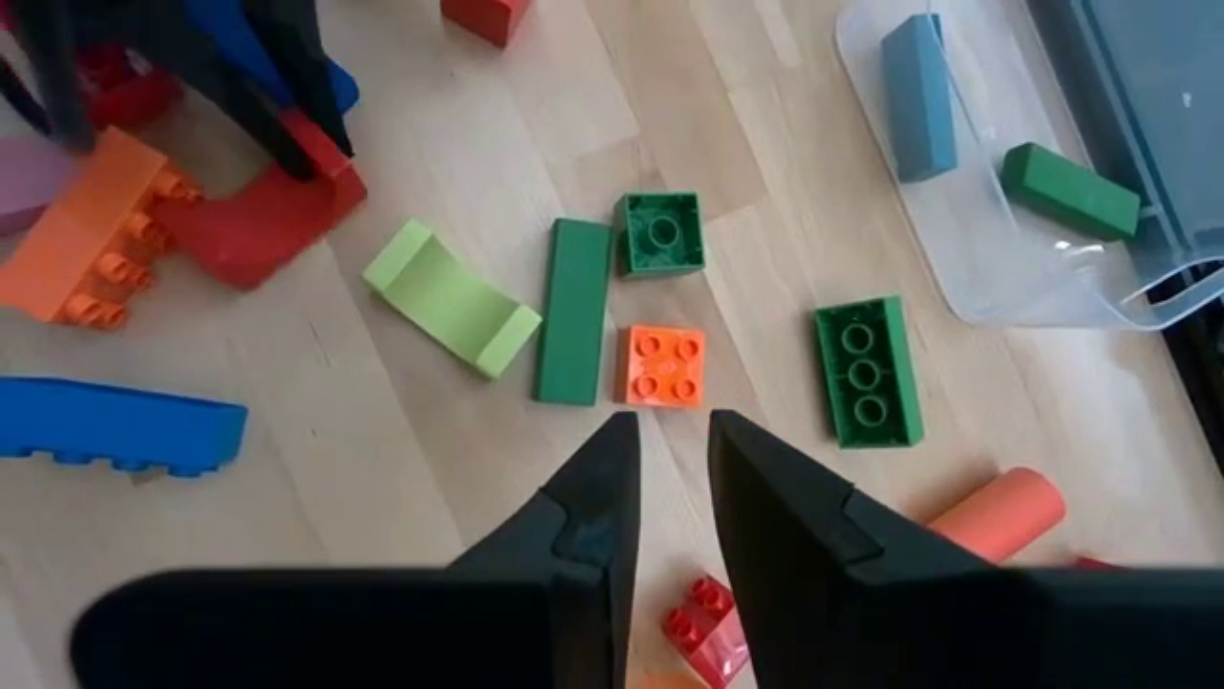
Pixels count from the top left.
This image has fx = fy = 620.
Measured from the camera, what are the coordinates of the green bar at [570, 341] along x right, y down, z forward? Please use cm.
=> (-1.8, -0.2, 24.9)
